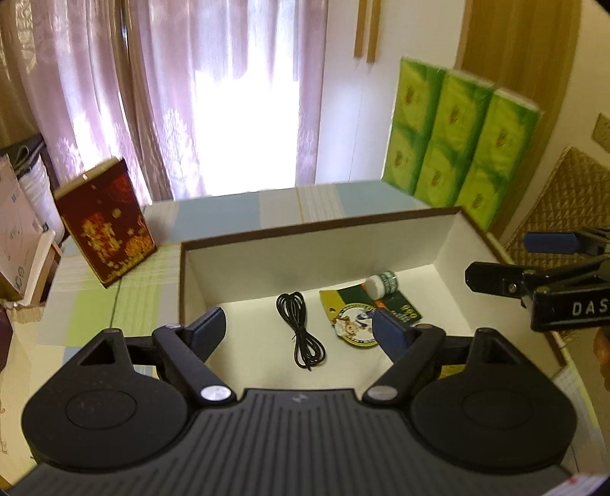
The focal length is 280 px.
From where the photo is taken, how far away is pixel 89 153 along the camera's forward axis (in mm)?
815

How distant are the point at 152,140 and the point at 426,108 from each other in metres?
1.036

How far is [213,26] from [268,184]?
0.785 meters

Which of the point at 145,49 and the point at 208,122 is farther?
the point at 208,122

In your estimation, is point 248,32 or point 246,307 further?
point 248,32

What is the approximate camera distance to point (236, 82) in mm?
962

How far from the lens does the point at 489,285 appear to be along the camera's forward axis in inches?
6.42

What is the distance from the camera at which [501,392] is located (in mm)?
55

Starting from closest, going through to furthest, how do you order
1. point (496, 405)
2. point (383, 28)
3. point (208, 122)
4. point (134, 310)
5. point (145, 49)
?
point (496, 405) → point (134, 310) → point (383, 28) → point (145, 49) → point (208, 122)

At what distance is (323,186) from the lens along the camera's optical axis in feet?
1.727

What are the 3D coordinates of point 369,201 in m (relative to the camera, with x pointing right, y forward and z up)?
(0.112, 0.504, 0.090)

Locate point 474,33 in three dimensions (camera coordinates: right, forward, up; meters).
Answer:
(0.331, 0.365, 0.433)

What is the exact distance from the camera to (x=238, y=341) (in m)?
0.307

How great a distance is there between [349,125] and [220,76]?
1.797 feet

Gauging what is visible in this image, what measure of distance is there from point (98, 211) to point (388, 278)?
0.357m

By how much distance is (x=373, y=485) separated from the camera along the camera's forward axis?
37 mm

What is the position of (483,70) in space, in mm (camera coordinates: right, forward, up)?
(374, 429, 385)

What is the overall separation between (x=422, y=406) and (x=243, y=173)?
1333mm

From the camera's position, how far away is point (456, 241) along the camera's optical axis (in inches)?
13.69

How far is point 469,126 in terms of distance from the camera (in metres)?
0.365

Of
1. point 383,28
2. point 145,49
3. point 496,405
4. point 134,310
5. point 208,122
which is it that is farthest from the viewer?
point 208,122

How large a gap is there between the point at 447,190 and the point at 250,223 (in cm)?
34.9

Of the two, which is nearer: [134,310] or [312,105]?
[134,310]
